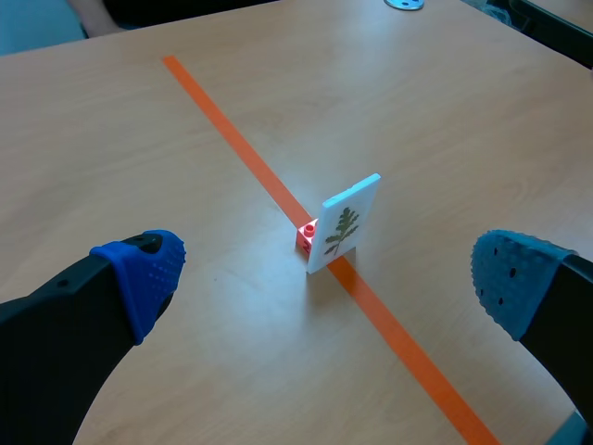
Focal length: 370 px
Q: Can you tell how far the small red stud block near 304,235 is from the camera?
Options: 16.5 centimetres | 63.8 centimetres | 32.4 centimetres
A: 32.4 centimetres
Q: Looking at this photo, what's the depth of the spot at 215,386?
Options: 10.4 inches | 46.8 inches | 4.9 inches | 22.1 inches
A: 10.4 inches
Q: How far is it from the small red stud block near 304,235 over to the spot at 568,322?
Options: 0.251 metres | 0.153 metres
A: 0.251 metres
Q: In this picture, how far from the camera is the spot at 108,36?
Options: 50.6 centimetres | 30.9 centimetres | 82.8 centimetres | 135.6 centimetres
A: 50.6 centimetres
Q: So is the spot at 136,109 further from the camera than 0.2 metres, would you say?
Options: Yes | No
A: Yes
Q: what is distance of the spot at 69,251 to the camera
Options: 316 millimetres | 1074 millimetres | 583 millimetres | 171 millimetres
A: 316 millimetres
